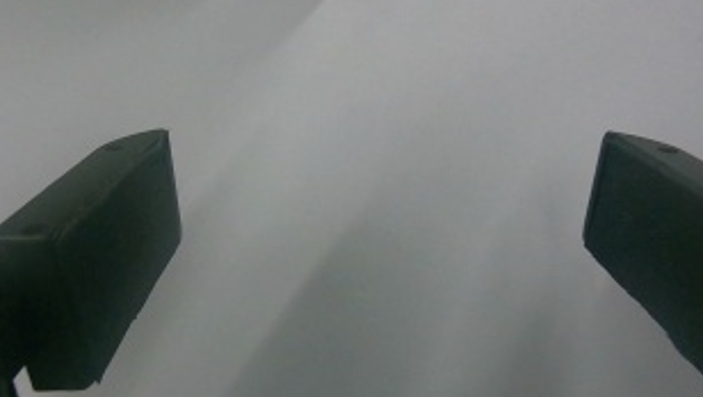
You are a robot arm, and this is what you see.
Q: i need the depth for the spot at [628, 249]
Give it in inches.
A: 3.4 in
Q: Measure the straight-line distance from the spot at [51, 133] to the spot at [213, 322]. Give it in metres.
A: 0.093 m
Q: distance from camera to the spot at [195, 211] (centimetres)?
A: 14.2 cm
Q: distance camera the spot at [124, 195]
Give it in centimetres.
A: 8.1 cm
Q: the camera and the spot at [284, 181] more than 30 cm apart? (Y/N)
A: N
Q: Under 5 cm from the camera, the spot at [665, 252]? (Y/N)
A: N
